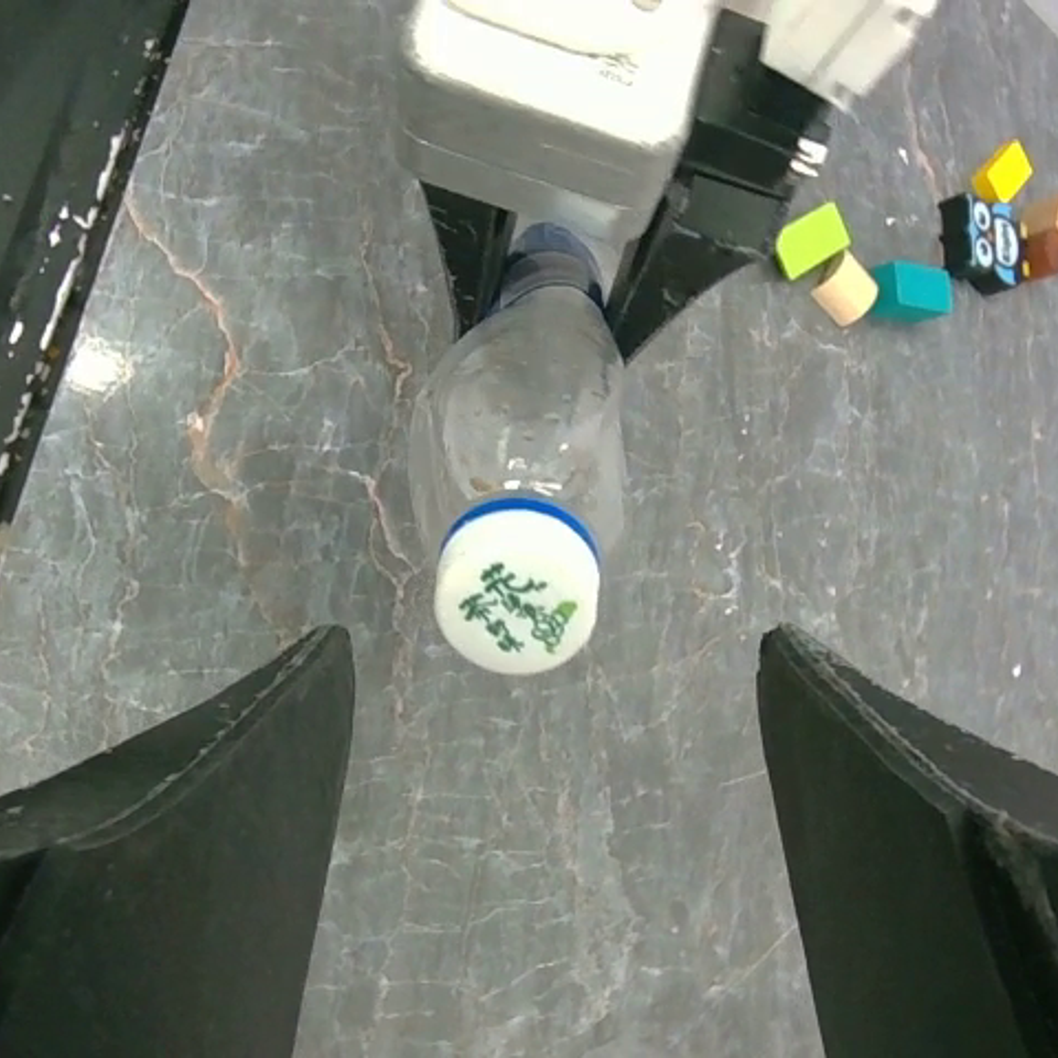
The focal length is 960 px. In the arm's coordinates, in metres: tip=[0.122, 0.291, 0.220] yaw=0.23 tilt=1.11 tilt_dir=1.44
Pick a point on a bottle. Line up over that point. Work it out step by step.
Bottle: at (514, 428)
Spot straight below the gripper: (465, 638)
Error right in the image ≈ 0.019 m
Error up in the image ≈ 0.044 m
Image right, in the arm's axes = (cos(yaw), sin(yaw)) = (cos(0.23), sin(0.23)) = (0.974, 0.228)
Image up, in the arm's axes = (-sin(yaw), cos(yaw)) = (-0.228, 0.974)
Move = error right · image right + error up · image up = 0.019 · (0.974, 0.228) + 0.044 · (-0.228, 0.974) = (0.008, 0.047) m
Target = tip + move = (0.122, 0.291) + (0.008, 0.047) = (0.130, 0.338) m
Length of the move = √(0.008² + 0.047²) = 0.048 m
Lined up before the move (within 0.02 m)? 0.048 ≥ 0.02, so no
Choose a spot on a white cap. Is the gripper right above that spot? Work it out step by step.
White cap: at (521, 574)
Spot straight below the gripper: (465, 638)
Error right in the image ≈ 0.006 m
Error up in the image ≈ 0.011 m
Image right, in the arm's axes = (cos(yaw), sin(yaw)) = (cos(0.23), sin(0.23)) = (0.974, 0.228)
Image up, in the arm's axes = (-sin(yaw), cos(yaw)) = (-0.228, 0.974)
Move = error right · image right + error up · image up = 0.006 · (0.974, 0.228) + 0.011 · (-0.228, 0.974) = (0.003, 0.012) m
Target = tip + move = (0.122, 0.291) + (0.003, 0.012) = (0.125, 0.303) m
Length of the move = √(0.003² + 0.012²) = 0.012 m
Lined up (within 0.02 m)? 0.012 < 0.02, so yes
